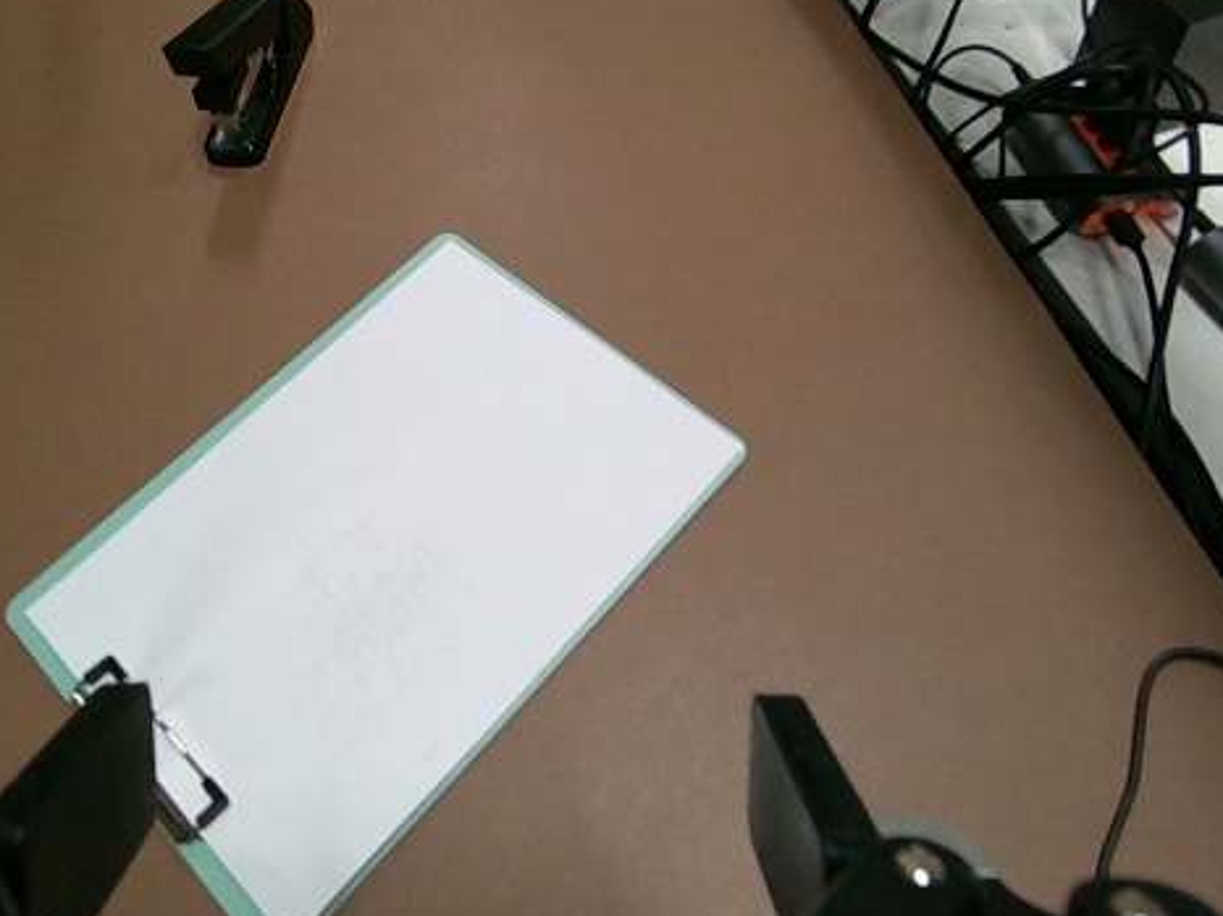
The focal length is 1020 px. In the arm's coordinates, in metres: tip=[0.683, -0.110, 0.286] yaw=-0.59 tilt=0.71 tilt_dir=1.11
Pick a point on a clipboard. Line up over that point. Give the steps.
Clipboard: pixel (339, 591)
Where the gripper would land: (581, 891)
Gap right in the picture ≈ -0.110 m
Gap up in the picture ≈ 0.130 m
Picture right, in the arm's axes = (cos(yaw), sin(yaw)) = (cos(-0.59), sin(-0.59)) = (0.831, -0.556)
Picture up, in the arm's axes = (-sin(yaw), cos(yaw)) = (0.556, 0.831)
Move = gap right × picture right + gap up × picture up = -0.110 × (0.831, -0.556) + 0.130 × (0.556, 0.831) = (-0.019, 0.169) m
Target = tip + move = (0.683, -0.110) + (-0.019, 0.169) = (0.664, 0.059) m
Length of the move = √((-0.019)² + 0.169²) = 0.170 m
Lined up before the move (within 0.02 m)? 0.170 ≥ 0.02, so no
